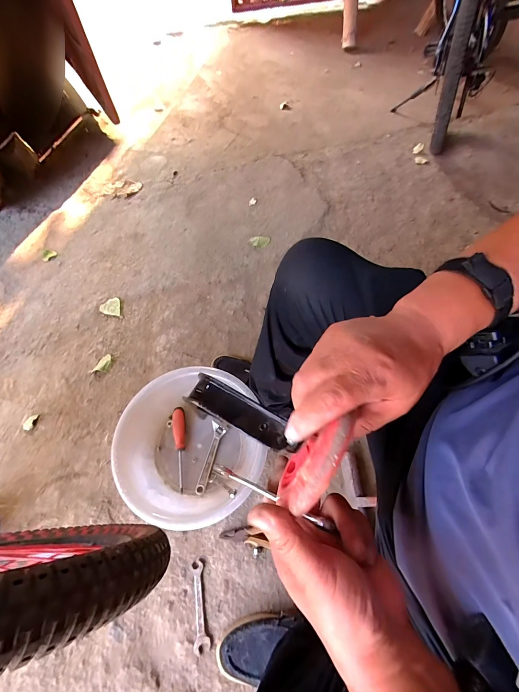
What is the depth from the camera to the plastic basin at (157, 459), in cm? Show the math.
Opposite edges: (189, 367), (189, 531)
Real size parallel to the image plane ≈ 39.4 cm
Size in pixels = 531 - 367 = 164 px
Focal length ≈ 300 px
Depth = focal length × real size / size in pixels = 300 × 39.4 / 164 = 72.1 cm
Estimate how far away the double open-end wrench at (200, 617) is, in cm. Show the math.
Opposite edges: (200, 557), (202, 653)
Real size parallel to the image plane ≈ 19.8 cm
Size in pixels = √((202 - 200)² + (653 - 557)²) = 96 px
Depth = focal length × real size / size in pixels = 300 × 19.8 / 96 = 61.9 cm
